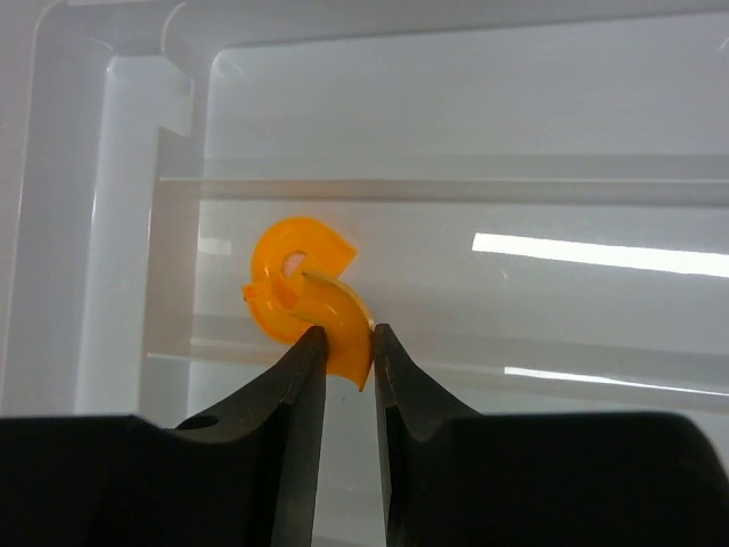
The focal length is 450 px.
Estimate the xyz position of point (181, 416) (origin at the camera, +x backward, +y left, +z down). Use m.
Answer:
(-0.226, 0.093, 0.071)

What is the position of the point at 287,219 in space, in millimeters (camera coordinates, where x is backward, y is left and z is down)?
(-211, 37, -27)

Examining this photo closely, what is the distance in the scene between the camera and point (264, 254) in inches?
8.40

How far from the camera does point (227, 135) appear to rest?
0.756 ft

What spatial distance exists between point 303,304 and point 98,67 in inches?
7.97

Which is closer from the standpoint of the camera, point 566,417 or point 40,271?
point 566,417

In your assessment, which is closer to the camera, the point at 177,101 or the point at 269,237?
the point at 269,237

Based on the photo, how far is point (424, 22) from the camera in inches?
7.93

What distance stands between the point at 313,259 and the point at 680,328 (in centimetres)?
15.6

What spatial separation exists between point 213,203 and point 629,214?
193mm

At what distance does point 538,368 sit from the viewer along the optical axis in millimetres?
191

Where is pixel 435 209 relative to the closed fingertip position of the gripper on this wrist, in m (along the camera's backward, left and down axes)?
(-0.055, -0.036, -0.050)

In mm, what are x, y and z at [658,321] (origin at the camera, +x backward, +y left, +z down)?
(-182, -119, 18)

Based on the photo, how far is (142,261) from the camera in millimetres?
242

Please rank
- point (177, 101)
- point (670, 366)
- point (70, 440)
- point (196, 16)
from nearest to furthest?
point (70, 440) → point (670, 366) → point (196, 16) → point (177, 101)

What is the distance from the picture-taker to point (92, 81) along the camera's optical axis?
0.803 feet

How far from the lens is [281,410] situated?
3.14 inches

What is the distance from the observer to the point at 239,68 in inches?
9.06

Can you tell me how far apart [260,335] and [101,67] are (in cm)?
17.7

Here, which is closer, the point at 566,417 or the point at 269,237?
the point at 566,417

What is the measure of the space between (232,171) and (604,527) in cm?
22.7

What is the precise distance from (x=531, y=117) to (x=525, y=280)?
7.1 centimetres

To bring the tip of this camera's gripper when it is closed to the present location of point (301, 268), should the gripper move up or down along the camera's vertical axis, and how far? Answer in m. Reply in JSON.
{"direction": "up", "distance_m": 0.023}

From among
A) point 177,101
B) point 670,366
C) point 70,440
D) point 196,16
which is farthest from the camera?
point 177,101

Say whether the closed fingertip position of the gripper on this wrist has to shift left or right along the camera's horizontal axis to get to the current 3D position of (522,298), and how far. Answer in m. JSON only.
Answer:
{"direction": "right", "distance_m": 0.072}

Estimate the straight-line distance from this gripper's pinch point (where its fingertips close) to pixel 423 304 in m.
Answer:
0.06

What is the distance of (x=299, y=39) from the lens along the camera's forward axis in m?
0.22
